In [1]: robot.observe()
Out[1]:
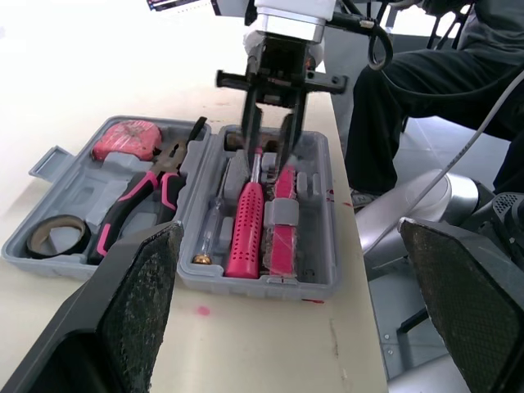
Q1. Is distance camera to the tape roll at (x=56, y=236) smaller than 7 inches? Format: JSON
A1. {"result": false}

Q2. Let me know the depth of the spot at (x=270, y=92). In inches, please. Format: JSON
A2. {"result_in": 9.8}

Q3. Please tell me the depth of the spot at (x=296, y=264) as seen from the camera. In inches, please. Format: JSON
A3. {"result_in": 9.2}

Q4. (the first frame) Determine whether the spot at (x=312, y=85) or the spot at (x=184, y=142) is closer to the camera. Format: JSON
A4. {"result": "spot at (x=312, y=85)"}

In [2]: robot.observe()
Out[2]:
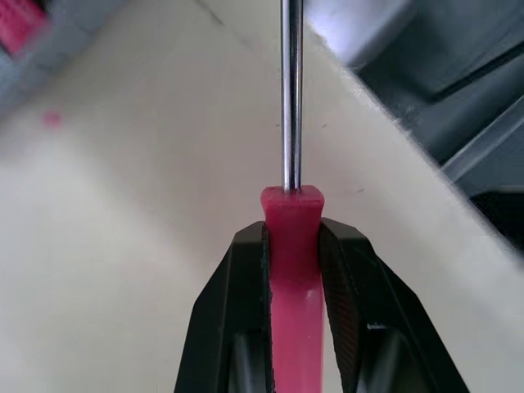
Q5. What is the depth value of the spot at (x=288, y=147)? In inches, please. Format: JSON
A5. {"result_in": 3.8}

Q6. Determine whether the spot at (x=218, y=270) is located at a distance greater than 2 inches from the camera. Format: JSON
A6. {"result": true}

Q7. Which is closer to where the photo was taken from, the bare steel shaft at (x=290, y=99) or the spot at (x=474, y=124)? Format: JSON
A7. {"result": "bare steel shaft at (x=290, y=99)"}

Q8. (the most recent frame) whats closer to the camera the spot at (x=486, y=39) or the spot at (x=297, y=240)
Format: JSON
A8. {"result": "spot at (x=297, y=240)"}

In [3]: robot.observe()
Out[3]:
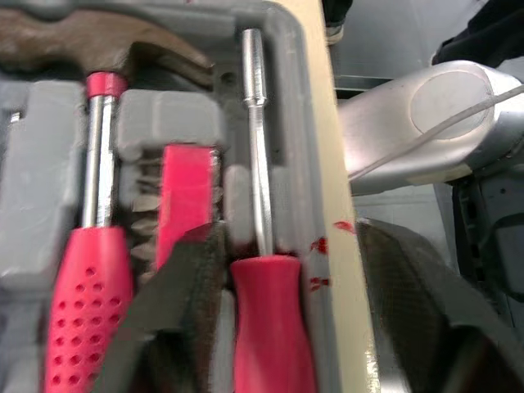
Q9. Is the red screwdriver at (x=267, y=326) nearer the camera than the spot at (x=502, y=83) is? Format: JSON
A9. {"result": true}

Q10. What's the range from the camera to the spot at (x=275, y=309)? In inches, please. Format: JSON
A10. {"result_in": 3.7}

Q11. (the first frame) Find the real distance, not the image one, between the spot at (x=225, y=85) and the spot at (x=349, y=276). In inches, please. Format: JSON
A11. {"result_in": 6.9}

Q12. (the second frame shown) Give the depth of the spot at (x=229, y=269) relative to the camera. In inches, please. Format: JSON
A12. {"result_in": 2.8}

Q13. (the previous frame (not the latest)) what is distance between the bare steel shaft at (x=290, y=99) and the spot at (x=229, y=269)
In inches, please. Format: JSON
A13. {"result_in": 1.9}

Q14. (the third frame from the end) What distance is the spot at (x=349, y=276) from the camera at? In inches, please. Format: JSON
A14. {"result_in": 9.7}

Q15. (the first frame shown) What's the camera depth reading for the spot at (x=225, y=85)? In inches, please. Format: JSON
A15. {"result_in": 9.8}

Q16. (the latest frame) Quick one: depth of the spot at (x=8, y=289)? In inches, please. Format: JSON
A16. {"result_in": 3.6}

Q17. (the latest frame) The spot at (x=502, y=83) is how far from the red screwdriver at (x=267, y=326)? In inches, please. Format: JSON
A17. {"result_in": 9.6}

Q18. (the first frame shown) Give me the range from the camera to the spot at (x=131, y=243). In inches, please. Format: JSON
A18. {"result_in": 3.0}

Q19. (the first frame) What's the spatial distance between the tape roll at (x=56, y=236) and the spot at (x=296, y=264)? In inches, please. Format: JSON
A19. {"result_in": 7.1}

